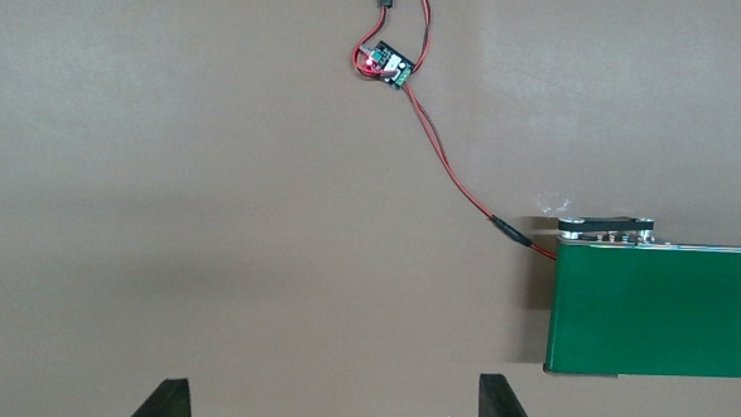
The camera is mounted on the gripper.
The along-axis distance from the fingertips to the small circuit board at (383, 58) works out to 40.7 cm.
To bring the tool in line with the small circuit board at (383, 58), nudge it right.
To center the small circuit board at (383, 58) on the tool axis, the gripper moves 2.6 cm right and 19.0 cm up.
